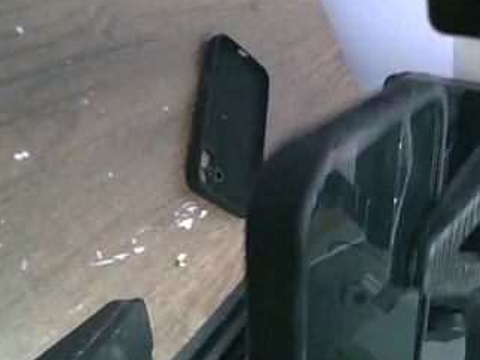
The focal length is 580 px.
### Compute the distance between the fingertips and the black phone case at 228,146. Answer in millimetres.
386 mm.

